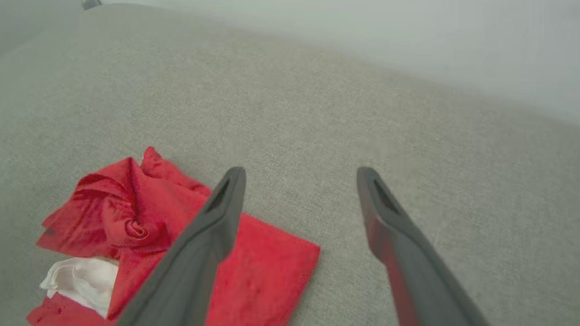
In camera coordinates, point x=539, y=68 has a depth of 45.3 centimetres.
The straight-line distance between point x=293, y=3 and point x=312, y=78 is 30.4 centimetres.
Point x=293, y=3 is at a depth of 60.1 centimetres.
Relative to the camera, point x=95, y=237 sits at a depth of 24.9 centimetres.
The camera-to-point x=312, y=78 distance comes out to 39.8 centimetres.
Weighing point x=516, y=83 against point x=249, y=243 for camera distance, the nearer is point x=249, y=243.
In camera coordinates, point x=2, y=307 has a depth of 25.7 centimetres.
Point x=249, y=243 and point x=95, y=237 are 13.7 centimetres apart.
